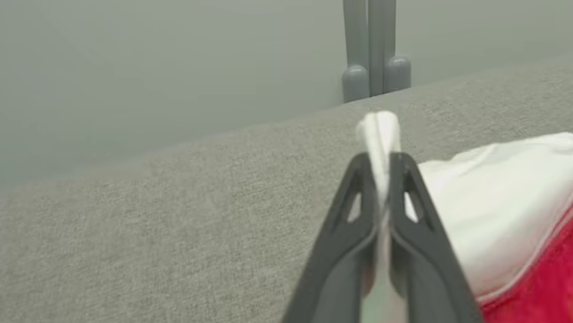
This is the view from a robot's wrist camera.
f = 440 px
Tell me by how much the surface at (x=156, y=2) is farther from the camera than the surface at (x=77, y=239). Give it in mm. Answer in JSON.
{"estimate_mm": 262}
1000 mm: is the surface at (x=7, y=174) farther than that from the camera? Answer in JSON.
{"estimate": false}
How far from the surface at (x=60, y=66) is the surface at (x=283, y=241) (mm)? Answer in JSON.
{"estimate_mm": 428}
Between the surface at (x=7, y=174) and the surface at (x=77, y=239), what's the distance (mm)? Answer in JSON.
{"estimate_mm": 423}
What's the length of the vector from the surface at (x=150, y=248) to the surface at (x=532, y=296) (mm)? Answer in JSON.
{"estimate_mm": 178}
